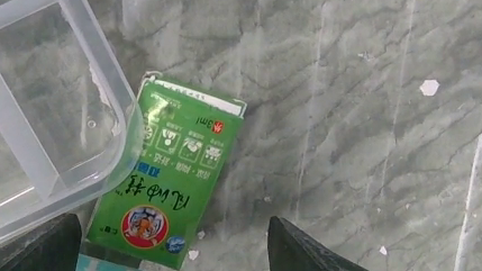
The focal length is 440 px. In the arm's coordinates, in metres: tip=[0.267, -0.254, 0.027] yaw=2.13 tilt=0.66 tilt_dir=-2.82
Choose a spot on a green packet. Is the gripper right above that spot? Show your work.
Green packet: pixel (164, 172)
Going straight down, the gripper lands at: (193, 230)
Offset right in the picture ≈ -0.010 m
Offset up in the picture ≈ 0.022 m
Picture right, in the arm's axes = (cos(yaw), sin(yaw)) = (cos(2.13), sin(2.13)) = (-0.531, 0.848)
Picture up, in the arm's axes = (-sin(yaw), cos(yaw)) = (-0.848, -0.531)
Move = offset right * picture right + offset up * picture up = -0.010 * (-0.531, 0.848) + 0.022 * (-0.848, -0.531) = (-0.013, -0.020) m
Goal = tip + move = (0.267, -0.254) + (-0.013, -0.020) = (0.254, -0.274) m
Distance to move = sqrt((-0.013)^2 + (-0.020)^2) = 0.024 m
Lined up (within 0.02 m)? 0.024 >= 0.02, so no
